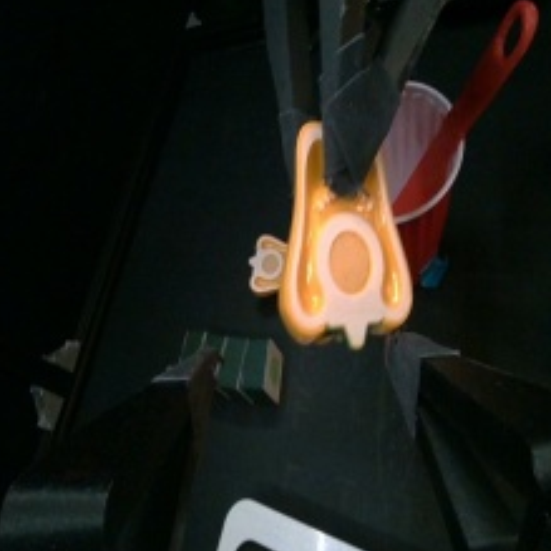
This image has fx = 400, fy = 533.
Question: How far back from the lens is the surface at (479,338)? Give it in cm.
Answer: 31.8

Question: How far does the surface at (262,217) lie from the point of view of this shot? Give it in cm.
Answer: 44.1

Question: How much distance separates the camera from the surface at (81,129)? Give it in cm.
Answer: 45.1

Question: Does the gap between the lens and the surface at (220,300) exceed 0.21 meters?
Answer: yep

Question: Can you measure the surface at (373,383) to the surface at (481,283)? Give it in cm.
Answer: 11.6

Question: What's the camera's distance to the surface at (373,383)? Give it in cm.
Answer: 33.1

